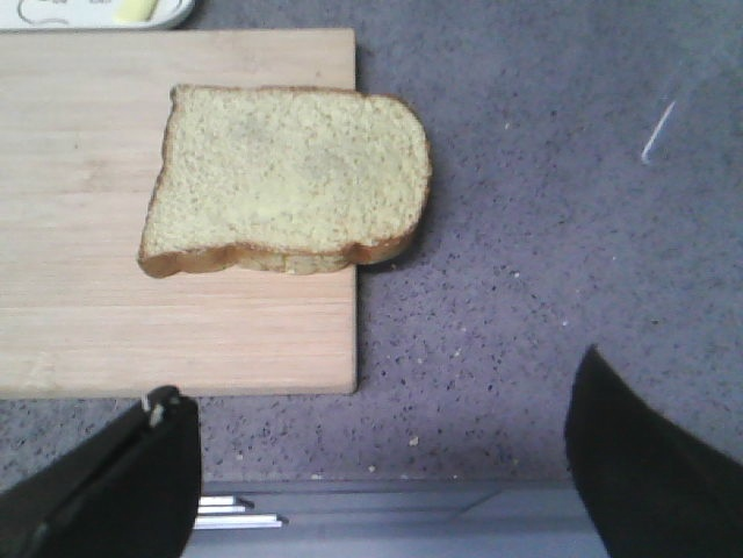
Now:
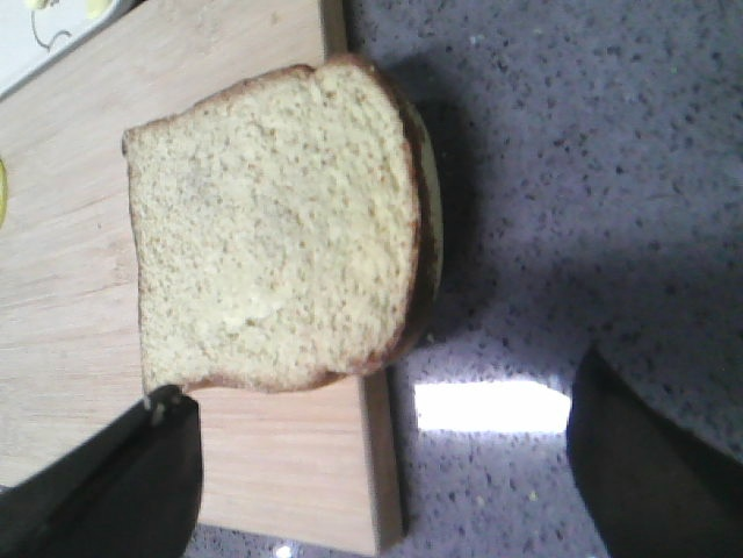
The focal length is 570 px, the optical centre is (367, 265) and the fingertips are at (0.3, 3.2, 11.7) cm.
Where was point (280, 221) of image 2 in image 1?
[329, 160]
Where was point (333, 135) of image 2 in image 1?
[378, 127]
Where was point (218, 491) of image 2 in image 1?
[184, 355]
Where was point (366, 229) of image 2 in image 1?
[395, 174]
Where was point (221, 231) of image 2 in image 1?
[269, 158]
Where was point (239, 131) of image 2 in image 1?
[301, 109]
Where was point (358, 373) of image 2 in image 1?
[374, 251]
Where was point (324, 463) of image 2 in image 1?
[311, 324]
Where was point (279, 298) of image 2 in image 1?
[318, 201]
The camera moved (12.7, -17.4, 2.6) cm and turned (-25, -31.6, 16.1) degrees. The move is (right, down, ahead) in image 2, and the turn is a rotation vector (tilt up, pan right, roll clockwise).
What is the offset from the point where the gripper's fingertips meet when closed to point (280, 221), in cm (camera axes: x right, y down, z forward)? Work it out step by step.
In image 1: (329, 160)
Lens distortion: small
Corrected for the turn = (329, 160) rotated by (25, 31.6, -16.1) degrees = (612, -212)
Disparity in y = -212 − 221 = -433 px
Pixels from centre = -212 − 265 = -477 px
Depth = (focal length × move down − pixels from centre × move ahead) / disparity = (570 × (-17.4) − (-477) × 2.6) / (-433) = (-9918 − (-1240.2)) / (-433) = -8677.8 / (-433) = 20.0 cm
Right of the camera = (x − centre x) × depth / focal length = (280 − 367) × 20.0 / 570 = -3.1 cm
Down from the camera = (y − centre y) × depth / focal length = (221 − 265) × 20.0 / 570 = -1.5 cm
Offset = (right, down, depth) − fingertips = (-3.1, -1.5, 20.0) − (0.3, 3.2, 11.7) = (-3.4, -4.7, 8.3) cm
Would the fingertips close on that exact spot? no
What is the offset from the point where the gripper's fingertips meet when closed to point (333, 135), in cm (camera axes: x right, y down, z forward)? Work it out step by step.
In image 1: (378, 127)
Lens distortion: small
Corrected for the turn = (378, 127) rotated by (25, 31.6, -16.1) degrees = (678, -312)
Disparity in y = -312 − 135 = -447 px
Pixels from centre = -312 − 265 = -577 px
Depth = (focal length × move down − pixels from centre × move ahead) / disparity = (570 × (-17.4) − (-577) × 2.6) / (-447) = (-9918 − (-1500.2)) / (-447) = -8417.8 / (-447) = 18.8 cm
Right of the camera = (x − centre x) × depth / focal length = (333 − 367) × 18.8 / 570 = -1.1 cm
Down from the camera = (y − centre y) × depth / focal length = (135 − 265) × 18.8 / 570 = -4.3 cm
Offset = (right, down, depth) − fingertips = (-1.1, -4.3, 18.8) − (0.3, 3.2, 11.7) = (-1.4, -7.5, 7.1) cm
Would the fingertips close on that exact spot? no
